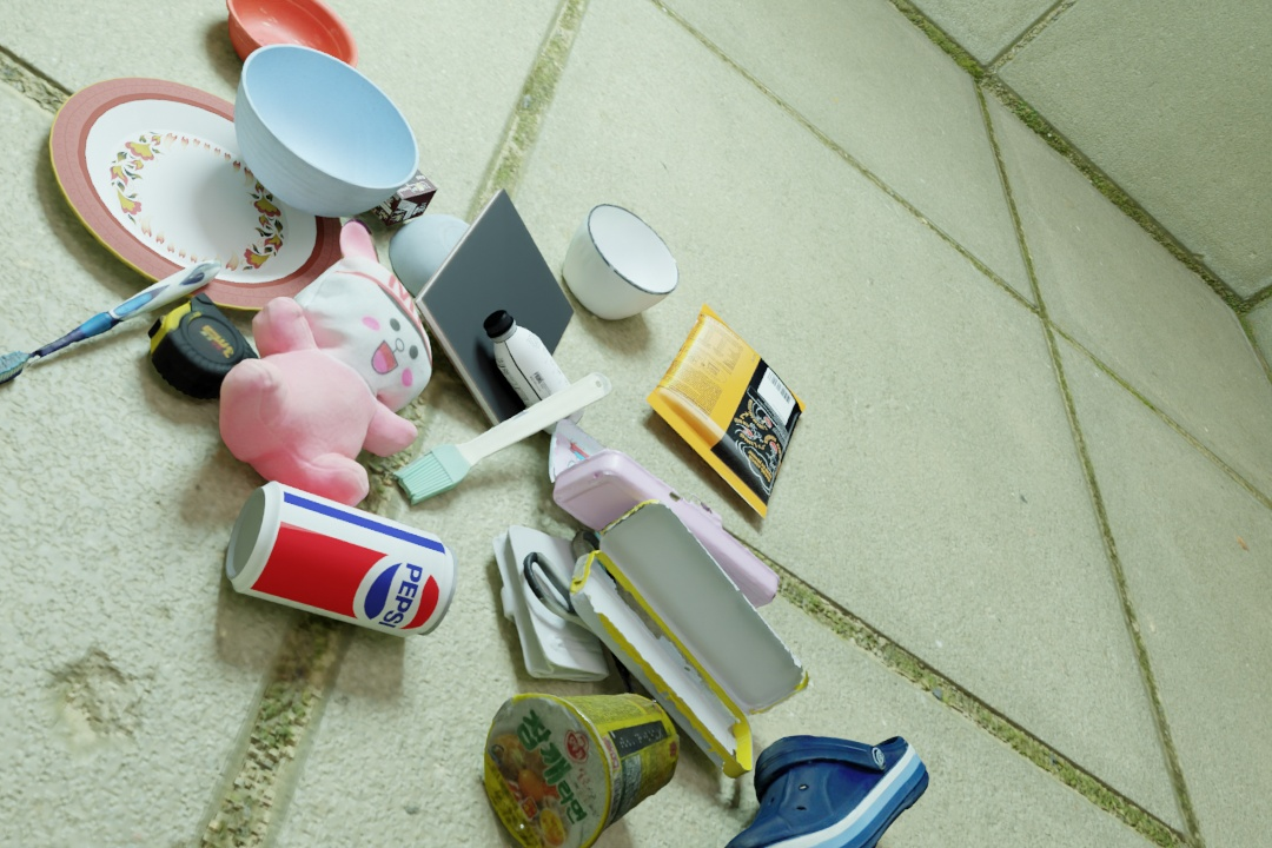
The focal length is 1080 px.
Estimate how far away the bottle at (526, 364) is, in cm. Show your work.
Endpoints: (492, 313), (548, 398)
Physical size ≈ 8.4 cm
Apparent size = √((548 − 492)² + (398 − 313)²) = 102 px
Depth = focal length × physical size / apparent size = 1080 × 8.4 / 102 = 88.9 cm
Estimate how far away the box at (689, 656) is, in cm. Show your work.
Endpoints: (574, 568), (753, 765)
Physical size ≈ 19.6 cm
Apparent size = √((753 − 574)² + (765 − 568)²) = 266 px
Depth = focal length × physical size / apparent size = 1080 × 19.6 / 266 = 79.6 cm
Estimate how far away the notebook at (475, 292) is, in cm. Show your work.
Endpoints: (505, 192), (491, 424)
Physical size ≈ 20.2 cm
Apparent size = √((505 − 491)² + (424 − 192)²) = 232 px
Depth = focal length × physical size / apparent size = 1080 × 20.2 / 232 = 94.0 cm
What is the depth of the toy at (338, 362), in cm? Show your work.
Endpoints: (395, 275), (237, 458)
Physical size ≈ 17.1 cm
Apparent size = √((395 − 237)² + (458 − 275)²) = 242 px
Depth = focal length × physical size / apparent size = 1080 × 17.1 / 242 = 76.3 cm
